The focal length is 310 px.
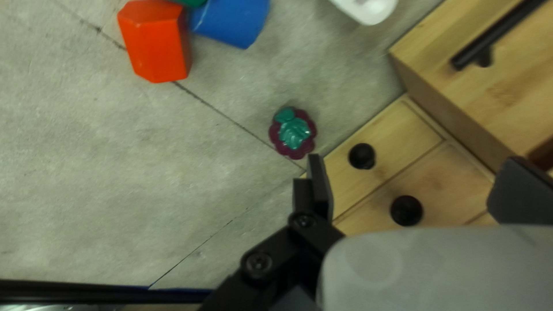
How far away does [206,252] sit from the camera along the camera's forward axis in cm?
46.4

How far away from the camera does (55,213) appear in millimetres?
295

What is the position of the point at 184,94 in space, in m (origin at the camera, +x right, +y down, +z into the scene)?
(-0.076, -0.052, 0.255)

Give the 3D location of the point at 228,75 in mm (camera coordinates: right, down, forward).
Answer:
(-40, -68, 260)

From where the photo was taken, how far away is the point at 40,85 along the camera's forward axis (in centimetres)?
20.9

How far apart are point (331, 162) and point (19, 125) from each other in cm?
30.4

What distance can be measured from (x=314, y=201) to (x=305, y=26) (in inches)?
7.46

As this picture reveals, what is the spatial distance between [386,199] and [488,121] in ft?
0.43

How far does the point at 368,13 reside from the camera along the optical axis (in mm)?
222

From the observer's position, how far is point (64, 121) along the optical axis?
0.23 m

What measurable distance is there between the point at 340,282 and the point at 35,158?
0.895 feet

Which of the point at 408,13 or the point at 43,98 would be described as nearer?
the point at 43,98

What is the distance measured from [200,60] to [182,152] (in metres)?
0.10

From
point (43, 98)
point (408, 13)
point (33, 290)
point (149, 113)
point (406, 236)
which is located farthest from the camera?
point (33, 290)

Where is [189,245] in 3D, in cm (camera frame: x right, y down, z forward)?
(-12.2, 12.5, 43.1)

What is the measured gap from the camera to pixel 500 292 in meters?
0.06

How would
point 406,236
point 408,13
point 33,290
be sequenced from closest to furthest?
1. point 406,236
2. point 408,13
3. point 33,290

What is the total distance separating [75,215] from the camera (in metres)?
0.31

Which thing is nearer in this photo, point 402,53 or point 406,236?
point 406,236

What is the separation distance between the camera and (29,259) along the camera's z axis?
1.074 ft

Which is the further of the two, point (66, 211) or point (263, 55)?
point (66, 211)

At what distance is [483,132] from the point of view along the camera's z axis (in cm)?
23.5

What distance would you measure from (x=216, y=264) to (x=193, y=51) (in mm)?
382
